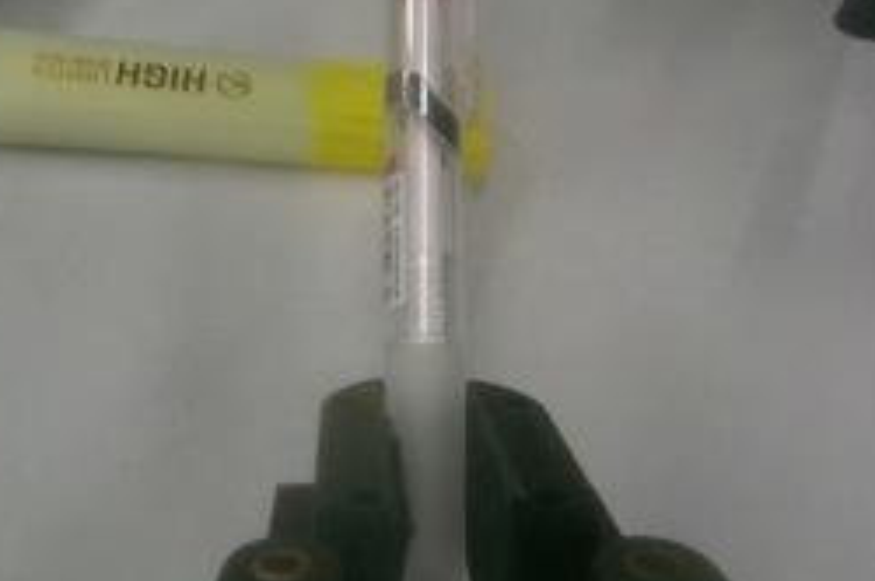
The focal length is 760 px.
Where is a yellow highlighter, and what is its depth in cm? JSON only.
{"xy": [29, 89], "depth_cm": 16.0}
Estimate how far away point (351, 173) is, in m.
0.177
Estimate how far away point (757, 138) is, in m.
0.194
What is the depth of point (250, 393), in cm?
15.7
